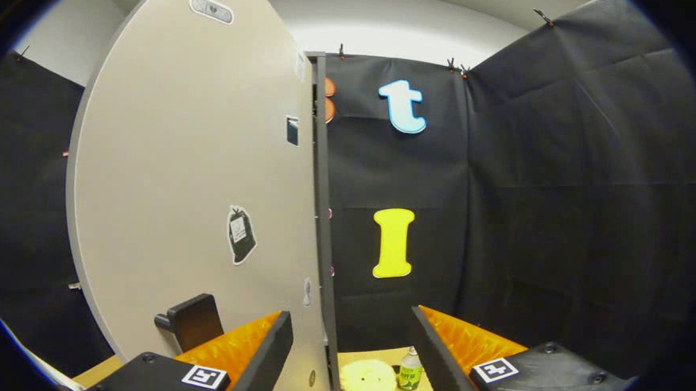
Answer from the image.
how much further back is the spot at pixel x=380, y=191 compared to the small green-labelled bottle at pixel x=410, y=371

around 45.2 cm

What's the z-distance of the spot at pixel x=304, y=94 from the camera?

around 36.6 cm

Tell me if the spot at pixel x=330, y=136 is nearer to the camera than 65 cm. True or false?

false

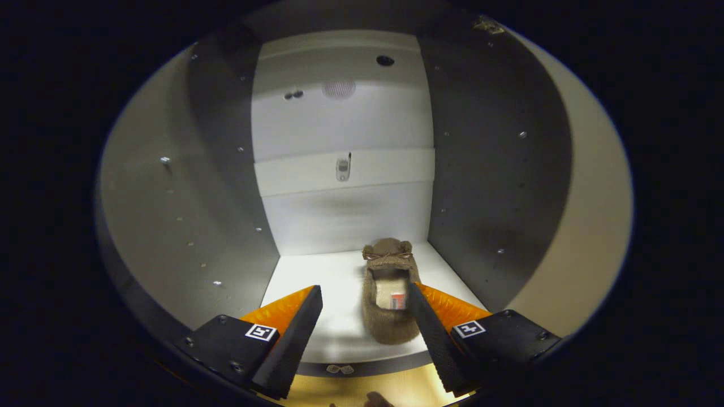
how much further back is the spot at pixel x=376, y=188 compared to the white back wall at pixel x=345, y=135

around 4.9 cm

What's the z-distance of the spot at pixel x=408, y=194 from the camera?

around 36.1 cm

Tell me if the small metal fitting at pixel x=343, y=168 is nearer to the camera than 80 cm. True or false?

true

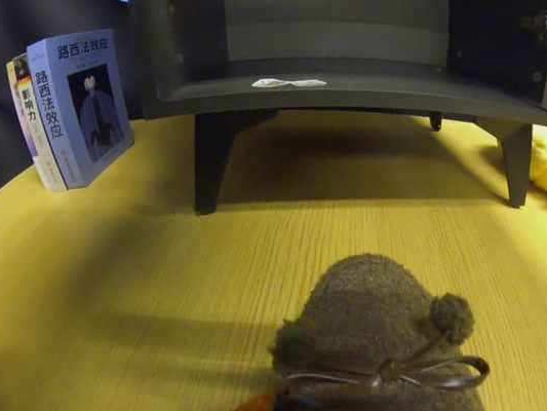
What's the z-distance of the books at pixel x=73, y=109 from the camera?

around 36.2 cm

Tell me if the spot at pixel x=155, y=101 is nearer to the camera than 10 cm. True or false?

false

